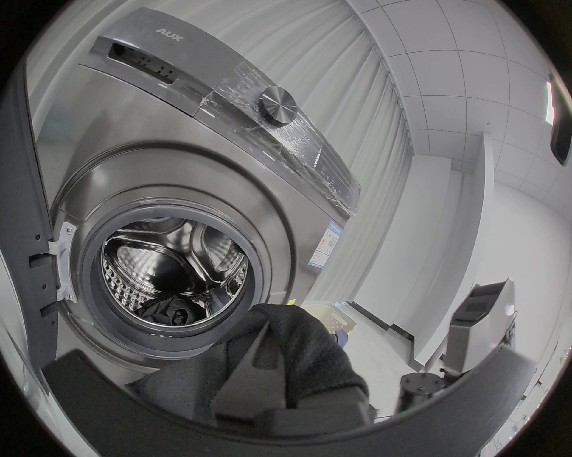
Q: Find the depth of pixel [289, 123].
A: 20.5 cm.
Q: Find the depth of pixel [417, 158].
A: 208.8 cm.
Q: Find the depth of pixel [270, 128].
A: 18.7 cm.
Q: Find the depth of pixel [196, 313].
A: 34.6 cm.
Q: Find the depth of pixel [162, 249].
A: 40.3 cm.
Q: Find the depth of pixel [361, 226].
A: 154.8 cm.
